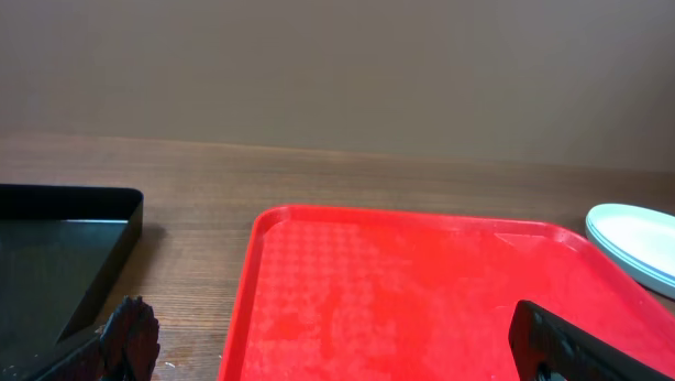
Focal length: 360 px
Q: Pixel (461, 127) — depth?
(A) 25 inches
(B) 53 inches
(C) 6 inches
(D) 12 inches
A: A
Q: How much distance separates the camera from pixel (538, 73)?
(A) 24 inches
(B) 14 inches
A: A
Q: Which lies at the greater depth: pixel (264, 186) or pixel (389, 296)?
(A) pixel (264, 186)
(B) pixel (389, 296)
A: A
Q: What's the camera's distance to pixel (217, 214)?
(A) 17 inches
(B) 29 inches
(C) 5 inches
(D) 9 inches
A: A
